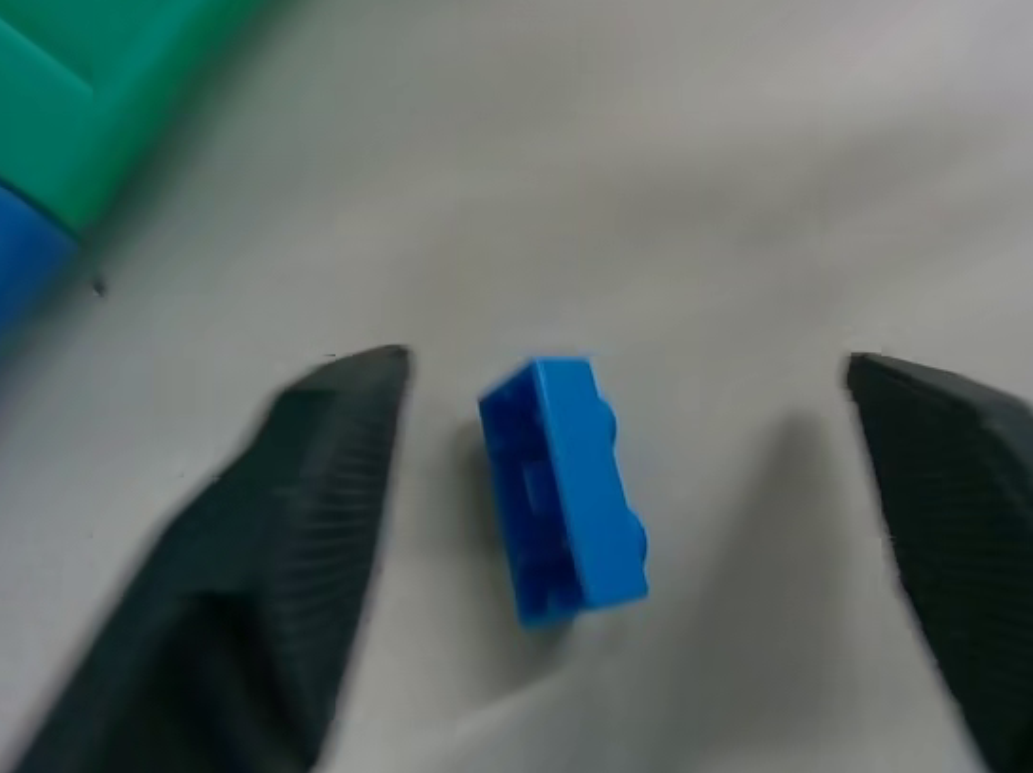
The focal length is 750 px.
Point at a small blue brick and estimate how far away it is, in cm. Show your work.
Position in the image: (571, 533)
Edge pixels: (538, 359), (588, 608)
Apparent span = √((588 − 538)² + (608 − 359)²) = 254 px
Actual span ≈ 3.2 cm
Distance = focal length × actual span / apparent span = 750 × 3.2 / 254 = 9.4 cm
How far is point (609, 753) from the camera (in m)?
0.10
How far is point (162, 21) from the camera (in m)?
0.10
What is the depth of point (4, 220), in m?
0.09
